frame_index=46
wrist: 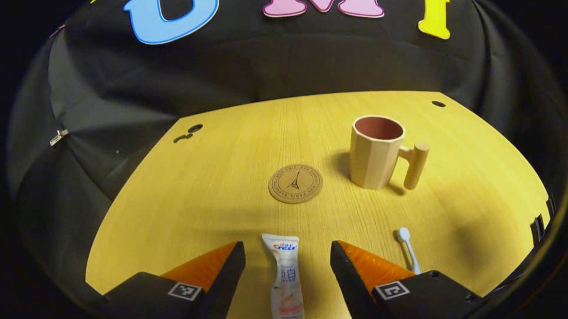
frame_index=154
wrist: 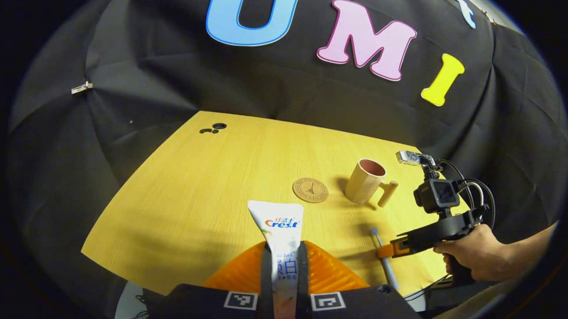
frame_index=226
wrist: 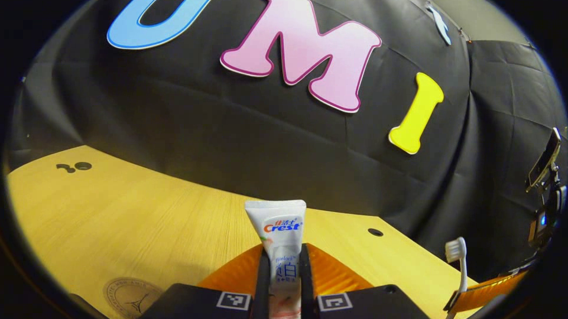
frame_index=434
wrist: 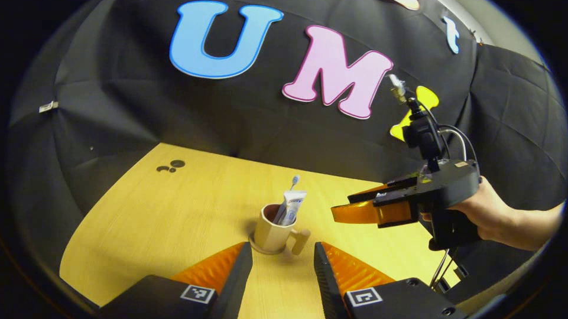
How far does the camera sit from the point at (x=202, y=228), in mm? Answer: 378 millimetres.
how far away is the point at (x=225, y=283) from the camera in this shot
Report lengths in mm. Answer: 82 millimetres.
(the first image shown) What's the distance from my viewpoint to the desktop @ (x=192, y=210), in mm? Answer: 286 millimetres.
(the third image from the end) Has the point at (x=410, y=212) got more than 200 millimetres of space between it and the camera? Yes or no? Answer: Yes.
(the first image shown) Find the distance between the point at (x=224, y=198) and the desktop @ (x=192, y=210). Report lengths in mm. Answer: 62 millimetres.
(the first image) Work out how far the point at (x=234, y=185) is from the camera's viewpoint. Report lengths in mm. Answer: 325 millimetres.
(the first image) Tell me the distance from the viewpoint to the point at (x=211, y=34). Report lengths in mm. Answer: 397 millimetres.
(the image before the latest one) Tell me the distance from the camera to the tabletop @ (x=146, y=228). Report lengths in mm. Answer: 236 millimetres.
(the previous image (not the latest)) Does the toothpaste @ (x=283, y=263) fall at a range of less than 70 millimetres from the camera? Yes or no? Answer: No.
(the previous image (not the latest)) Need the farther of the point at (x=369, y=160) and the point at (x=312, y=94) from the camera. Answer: The point at (x=369, y=160).
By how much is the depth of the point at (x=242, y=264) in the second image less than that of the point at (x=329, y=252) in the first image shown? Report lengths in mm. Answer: 109 millimetres.
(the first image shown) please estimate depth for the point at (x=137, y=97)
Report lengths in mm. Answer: 492 millimetres.
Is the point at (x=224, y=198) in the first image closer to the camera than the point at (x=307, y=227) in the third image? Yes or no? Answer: Yes.
